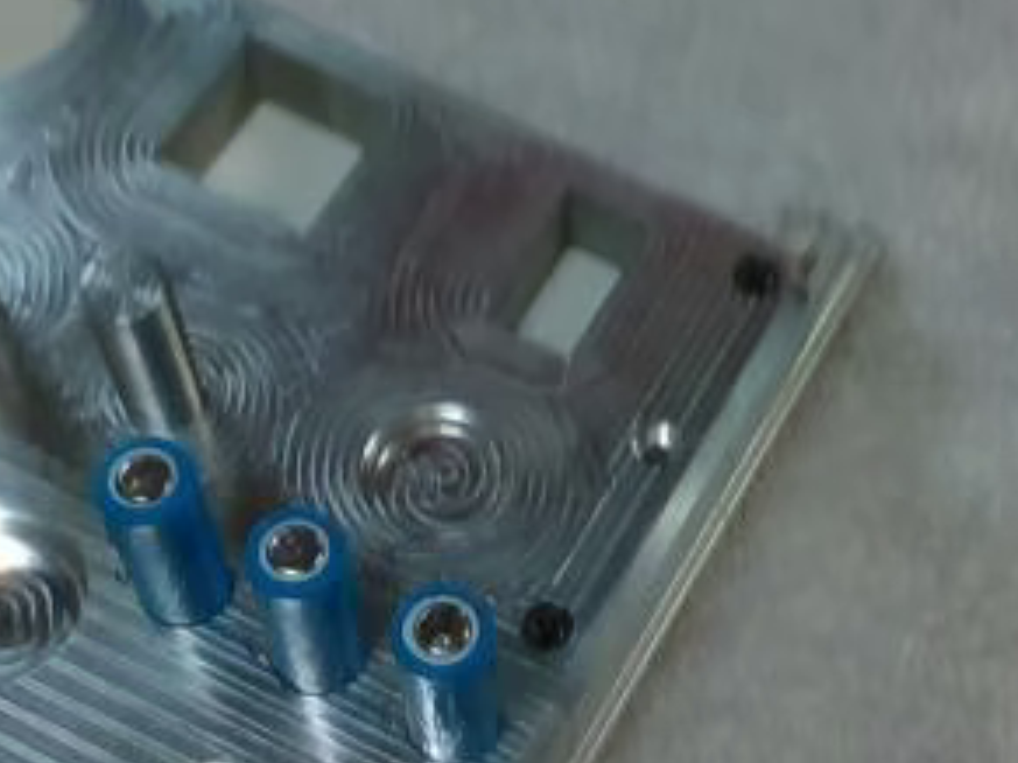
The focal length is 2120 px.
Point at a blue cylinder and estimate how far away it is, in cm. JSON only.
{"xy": [148, 488], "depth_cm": 39.8}
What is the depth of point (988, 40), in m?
0.58
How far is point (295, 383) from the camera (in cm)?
45.1
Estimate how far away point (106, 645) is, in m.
0.42
